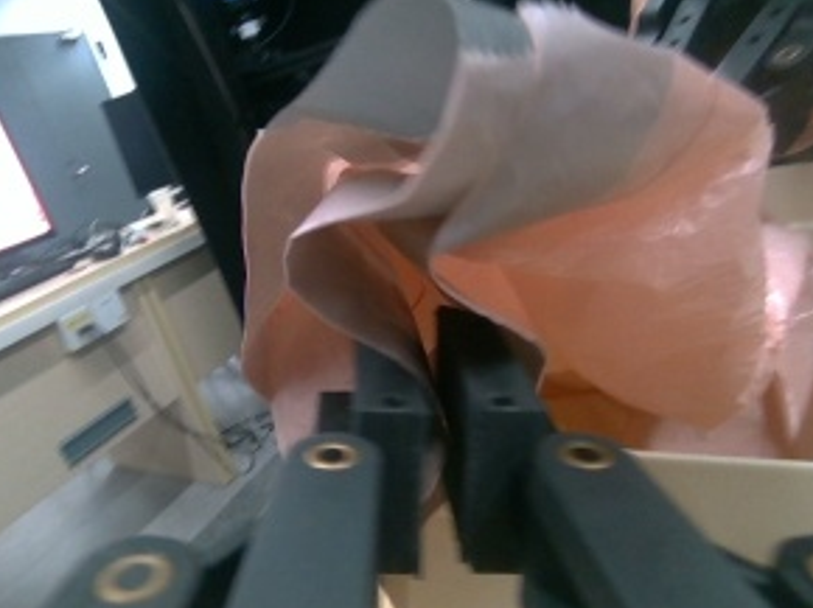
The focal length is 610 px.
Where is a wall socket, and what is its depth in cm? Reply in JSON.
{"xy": [96, 318], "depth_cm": 144.3}
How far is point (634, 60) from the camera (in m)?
0.08
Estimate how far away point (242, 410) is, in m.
2.16
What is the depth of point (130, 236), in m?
1.76
